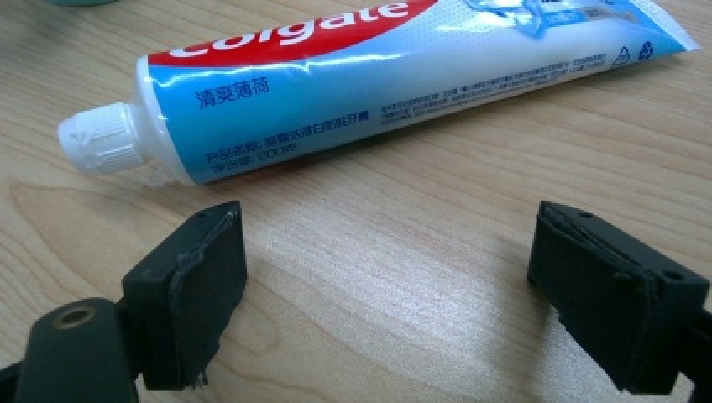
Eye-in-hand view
Less than 8 cm between the lens and the spot at 148,299? Write 1 for yes and 0 for no. -> 1
I want to know how far the spot at 202,234 is from the toothpaste tube @ 395,76. Give it in cm. -> About 6.8 cm.
From the camera, how far is the toothpaste tube @ 395,76? Give it in cm. -> Its depth is about 10.4 cm.
Estimate depth: the spot at 91,242. Give it in cm. -> 10.9 cm from the camera.
